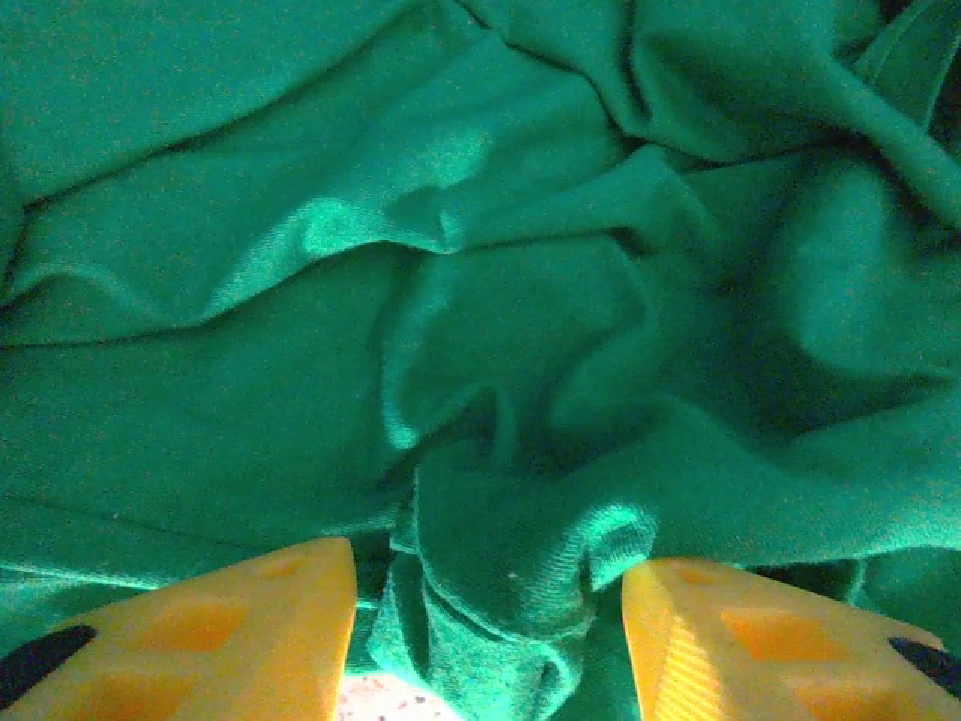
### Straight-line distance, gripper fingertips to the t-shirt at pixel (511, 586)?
Close to 0.6 centimetres.

